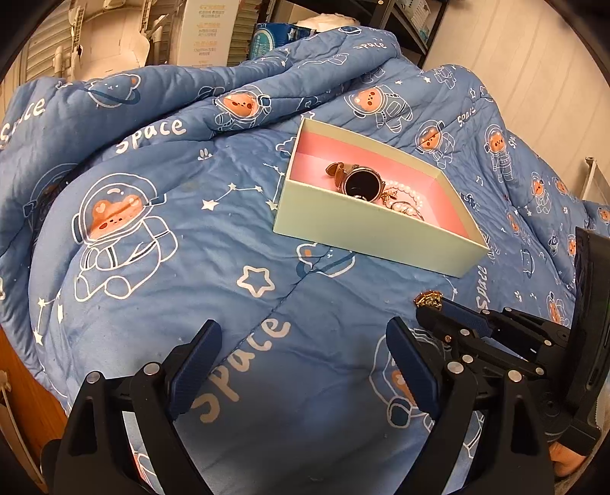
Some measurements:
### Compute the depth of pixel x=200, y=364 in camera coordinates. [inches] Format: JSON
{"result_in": 3.3}

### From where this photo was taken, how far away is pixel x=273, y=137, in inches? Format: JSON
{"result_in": 10.8}

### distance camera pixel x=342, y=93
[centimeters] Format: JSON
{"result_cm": 32.3}

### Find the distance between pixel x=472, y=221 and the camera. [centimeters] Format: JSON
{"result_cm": 20.1}

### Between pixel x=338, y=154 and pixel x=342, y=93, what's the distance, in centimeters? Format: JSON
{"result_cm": 16.0}

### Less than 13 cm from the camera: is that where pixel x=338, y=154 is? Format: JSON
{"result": false}

